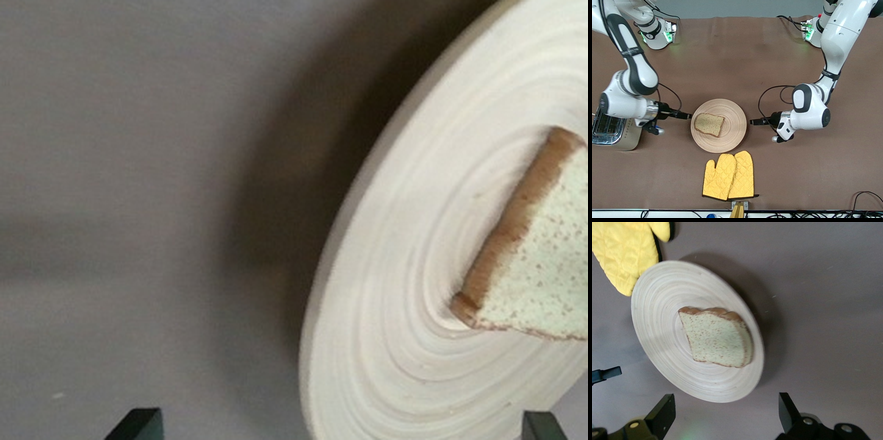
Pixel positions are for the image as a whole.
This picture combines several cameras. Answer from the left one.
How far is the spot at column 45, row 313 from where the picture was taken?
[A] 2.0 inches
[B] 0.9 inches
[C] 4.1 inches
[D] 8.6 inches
D
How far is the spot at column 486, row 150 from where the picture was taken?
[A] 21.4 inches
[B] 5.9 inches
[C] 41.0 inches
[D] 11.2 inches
D
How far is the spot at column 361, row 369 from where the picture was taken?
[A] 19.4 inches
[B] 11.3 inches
B
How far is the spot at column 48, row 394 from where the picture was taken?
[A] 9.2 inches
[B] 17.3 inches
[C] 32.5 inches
A
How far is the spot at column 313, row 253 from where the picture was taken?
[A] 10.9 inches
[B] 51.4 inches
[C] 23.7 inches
A
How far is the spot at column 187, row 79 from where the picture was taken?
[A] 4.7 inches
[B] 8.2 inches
B
